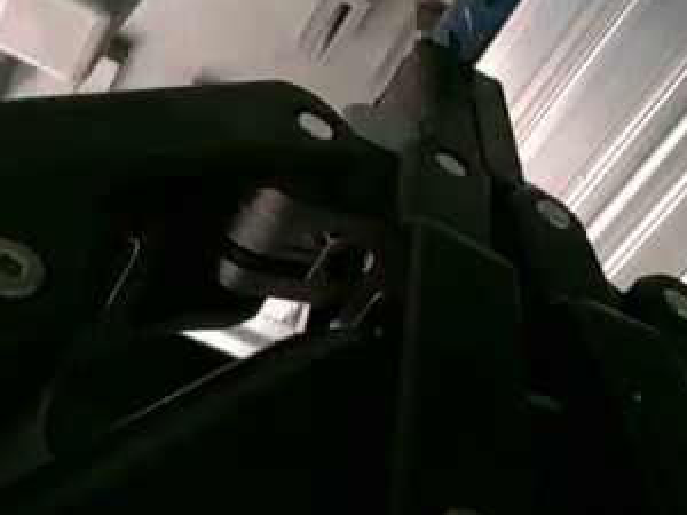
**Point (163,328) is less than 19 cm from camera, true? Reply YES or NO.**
YES.

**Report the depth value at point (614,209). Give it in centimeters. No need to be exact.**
43 cm.

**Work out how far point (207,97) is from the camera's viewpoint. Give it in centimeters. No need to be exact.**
11 cm.

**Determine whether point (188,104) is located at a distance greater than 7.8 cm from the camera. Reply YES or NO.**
YES.

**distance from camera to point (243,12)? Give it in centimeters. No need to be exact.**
38 cm.

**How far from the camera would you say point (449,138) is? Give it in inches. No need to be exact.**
5 in.

